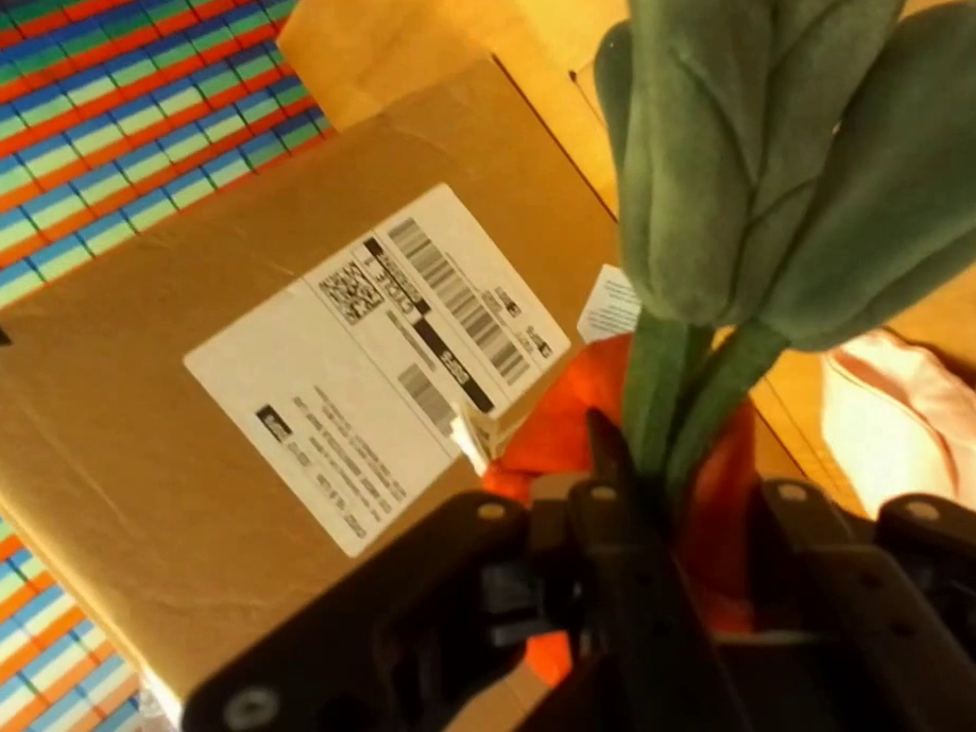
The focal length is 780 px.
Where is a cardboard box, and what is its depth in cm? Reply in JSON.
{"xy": [133, 483], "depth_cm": 28.1}
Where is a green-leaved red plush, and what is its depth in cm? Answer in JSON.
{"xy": [845, 138], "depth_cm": 11.4}
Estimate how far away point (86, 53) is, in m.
0.713
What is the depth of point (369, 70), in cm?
49.9
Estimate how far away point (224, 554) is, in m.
0.289
